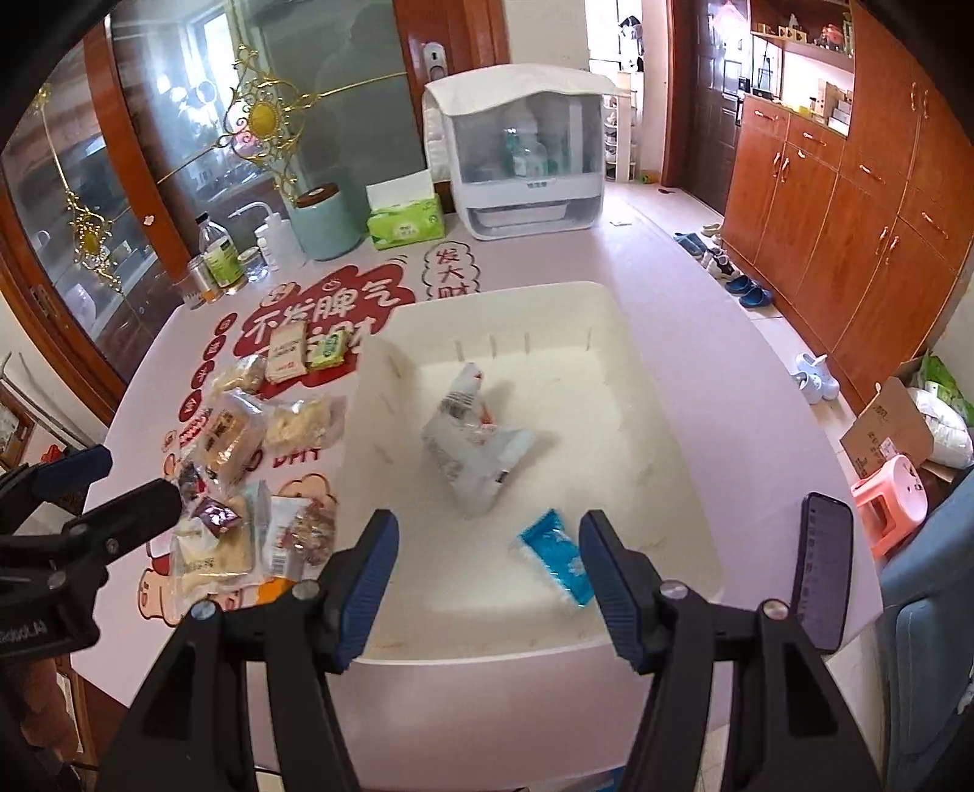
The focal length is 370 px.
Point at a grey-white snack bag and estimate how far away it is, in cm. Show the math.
Pixel: (475, 445)
Opposite edges: (440, 401), (506, 479)
Apparent size = sqrt((506 - 440)^2 + (479 - 401)^2) = 102 px
Physical size: about 8.1 cm
Depth = focal length * physical size / apparent size = 370 * 8.1 / 102 = 29.4 cm
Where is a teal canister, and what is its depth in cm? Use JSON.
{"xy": [322, 222], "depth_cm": 56.0}
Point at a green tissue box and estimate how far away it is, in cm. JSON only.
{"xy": [405, 222], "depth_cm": 56.9}
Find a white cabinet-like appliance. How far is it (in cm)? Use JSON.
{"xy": [517, 152], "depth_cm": 46.2}
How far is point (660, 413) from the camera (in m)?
0.25
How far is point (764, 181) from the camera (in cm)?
118.2
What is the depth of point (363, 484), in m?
0.27
